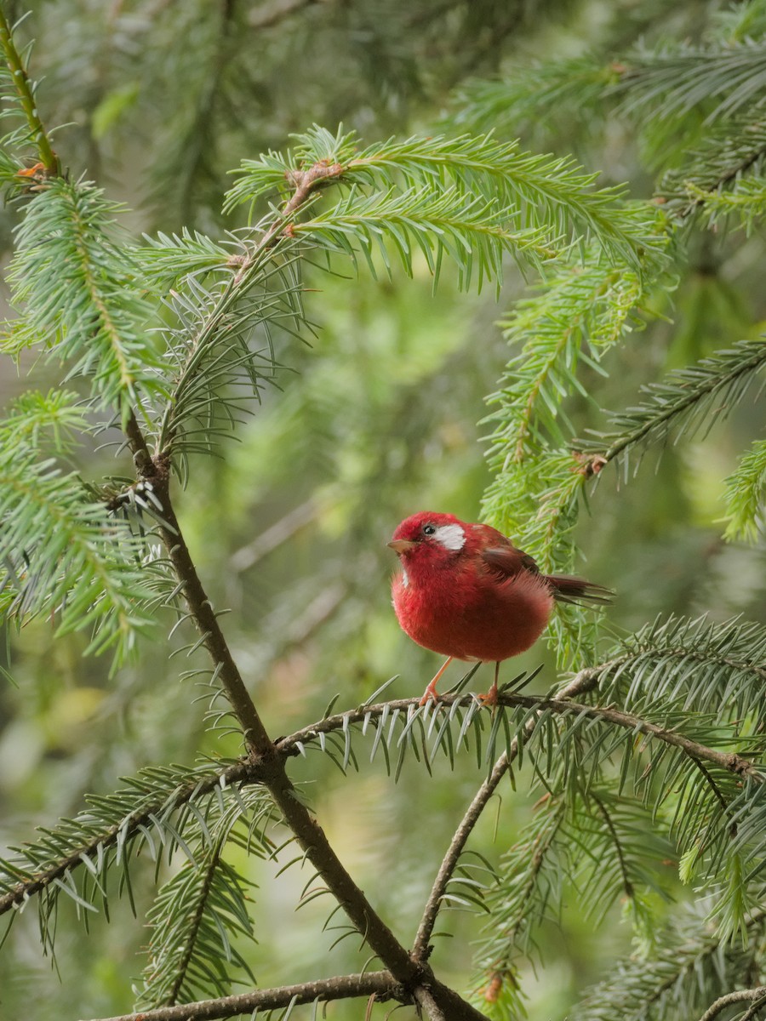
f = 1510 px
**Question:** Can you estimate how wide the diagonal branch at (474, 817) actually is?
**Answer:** 0.6 centimetres

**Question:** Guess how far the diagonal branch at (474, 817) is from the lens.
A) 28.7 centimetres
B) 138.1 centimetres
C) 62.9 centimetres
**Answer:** C

